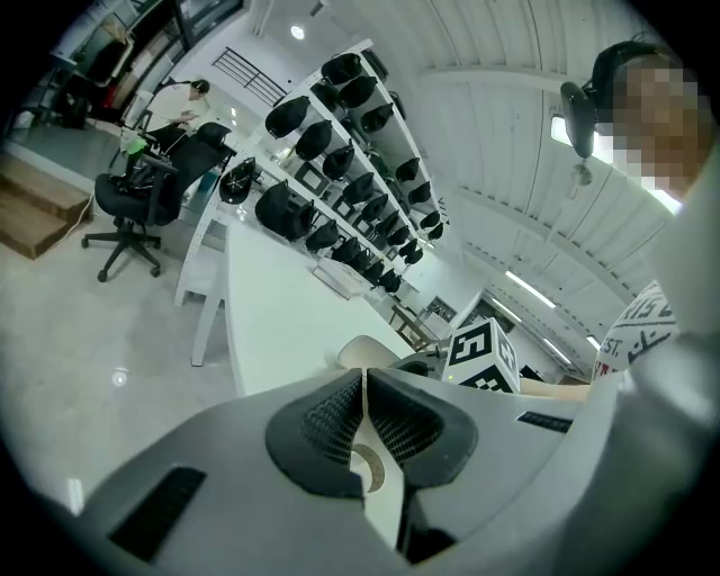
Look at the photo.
Q1. Say how far the spot at (225,197) is from the spot at (498,243). Measure in mm.
A1. ~4254 millimeters

Q2. Is the spot at (440,181) more distant from the camera than 4000 millimeters? True or false?
A2. false

Q3. When you look at this picture and think about how far things are from the camera, which would you say is nearer, the spot at (326,261) or the spot at (249,327)?
A3. the spot at (249,327)

Q4. the camera and the spot at (225,197) more than 300 millimeters apart? True or false?
A4. true

Q5. I'm checking: the spot at (377,261) further than 3000 millimeters from the camera? True or false?
A5. false

Q6. please estimate depth for the spot at (245,372)
Measure in mm.
A6. ~156 millimeters

Q7. what is distance of the spot at (498,243) to the camera
Measure in mm.
A7. ~2945 millimeters

